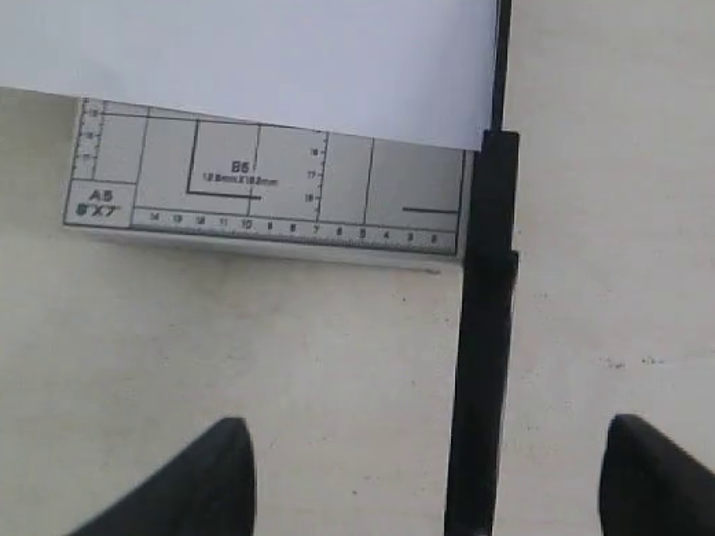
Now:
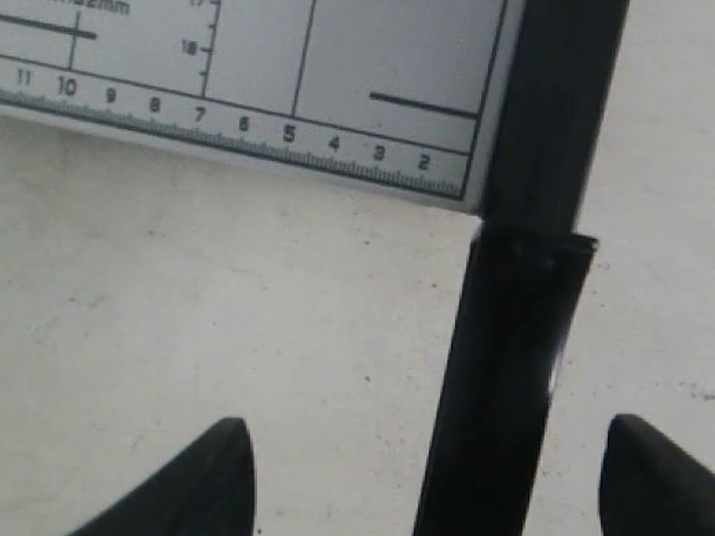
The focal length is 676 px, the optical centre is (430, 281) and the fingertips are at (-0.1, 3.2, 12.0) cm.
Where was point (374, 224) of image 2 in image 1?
[407, 288]
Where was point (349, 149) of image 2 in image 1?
[395, 237]
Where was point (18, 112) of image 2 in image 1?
[221, 240]
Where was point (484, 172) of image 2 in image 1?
[465, 239]
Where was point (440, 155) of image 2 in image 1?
[442, 234]
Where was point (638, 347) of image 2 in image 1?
[570, 339]
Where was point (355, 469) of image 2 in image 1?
[411, 442]
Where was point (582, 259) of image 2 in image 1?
[513, 262]
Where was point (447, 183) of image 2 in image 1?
[447, 247]
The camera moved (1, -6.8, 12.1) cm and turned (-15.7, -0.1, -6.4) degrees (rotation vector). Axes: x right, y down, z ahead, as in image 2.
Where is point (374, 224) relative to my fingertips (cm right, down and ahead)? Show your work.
Match in image 1: (407, 288)
Lens distortion: small
Corrected for the turn = (407, 288) rotated by (15.7, 0.1, 6.4) degrees = (417, 96)
Shift in y = 96 - 224 = -128 px
Pixels from centre = 96 - 281 = -185 px
Depth = (focal length * move down - pixels from centre * move ahead) / shift = (676 * (-6.8) - (-185) * 12.1) / (-128) = (-4596.8 - (-2238.5)) / (-128) = -2358.3 / (-128) = 18.4 cm
Right of the camera = (x - centre x) * depth / focal length = (374 - 430) * 18.4 / 676 = -1.5 cm
Down from the camera = (y - centre y) * depth / focal length = (224 - 281) * 18.4 / 676 = -1.6 cm
Offset = (right, down, depth) - fingertips = (-1.5, -1.6, 18.4) - (-0.1, 3.2, 12.0) = (-1.4, -4.8, 6.4) cm
Between the fingers? no
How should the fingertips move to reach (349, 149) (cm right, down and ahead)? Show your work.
Match in image 1: (395, 237)
Lens distortion: small
Corrected for the turn = (395, 237) rotated by (15.7, 0.1, 6.4) degrees = (410, 39)
Shift in y = 39 - 149 = -110 px
Pixels from centre = 39 - 281 = -242 px
Depth = (focal length * move down - pixels from centre * move ahead) / shift = (676 * (-6.8) - (-242) * 12.1) / (-110) = (-4596.8 - (-2928.2)) / (-110) = -1668.6 / (-110) = 15.2 cm
Right of the camera = (x - centre x) * depth / focal length = (349 - 430) * 15.2 / 676 = -1.8 cm
Down from the camera = (y - centre y) * depth / focal length = (149 - 281) * 15.2 / 676 = -3.0 cm
Offset = (right, down, depth) - fingertips = (-1.8, -3.0, 15.2) - (-0.1, 3.2, 12.0) = (-1.7, -6.2, 3.2) cm
Between the fingers? no
